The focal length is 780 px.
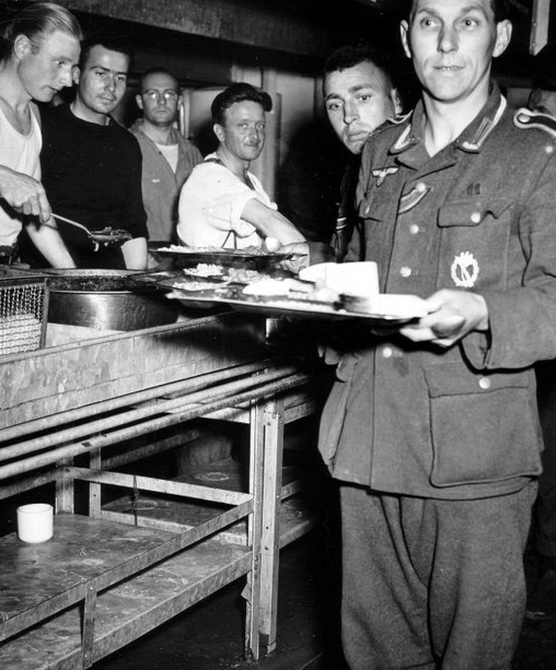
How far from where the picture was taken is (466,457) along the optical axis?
1825 millimetres

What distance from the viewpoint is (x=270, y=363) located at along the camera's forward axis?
9.34 feet

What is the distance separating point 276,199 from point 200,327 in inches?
202

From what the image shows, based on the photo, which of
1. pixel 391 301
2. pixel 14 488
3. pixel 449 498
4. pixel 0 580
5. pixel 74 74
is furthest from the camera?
pixel 74 74

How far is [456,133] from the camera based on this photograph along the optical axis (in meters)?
1.96

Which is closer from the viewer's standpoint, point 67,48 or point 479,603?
point 479,603

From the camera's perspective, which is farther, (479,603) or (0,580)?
(0,580)

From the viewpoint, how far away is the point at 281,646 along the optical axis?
3062 mm

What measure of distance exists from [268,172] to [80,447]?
6.03 m

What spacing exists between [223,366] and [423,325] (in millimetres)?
1278

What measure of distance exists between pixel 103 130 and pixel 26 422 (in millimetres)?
2534

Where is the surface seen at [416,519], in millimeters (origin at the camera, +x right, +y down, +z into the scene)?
(347, 463, 1964)

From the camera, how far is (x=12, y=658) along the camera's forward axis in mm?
2098

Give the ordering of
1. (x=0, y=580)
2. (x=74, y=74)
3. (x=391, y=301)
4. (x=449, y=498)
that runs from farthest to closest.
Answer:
(x=74, y=74) → (x=0, y=580) → (x=449, y=498) → (x=391, y=301)

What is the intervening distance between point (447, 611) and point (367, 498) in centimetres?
34

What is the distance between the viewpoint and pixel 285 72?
7692 mm

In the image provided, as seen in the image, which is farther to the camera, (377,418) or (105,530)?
(105,530)

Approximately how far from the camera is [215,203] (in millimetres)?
3733

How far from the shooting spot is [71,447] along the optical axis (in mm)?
1804

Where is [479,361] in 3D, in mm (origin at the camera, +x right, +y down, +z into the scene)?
(449, 58, 1738)

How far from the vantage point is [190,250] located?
2811 mm

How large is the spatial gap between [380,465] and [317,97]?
653 cm

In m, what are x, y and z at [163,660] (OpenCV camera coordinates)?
(-0.43, 1.23, 2.97)
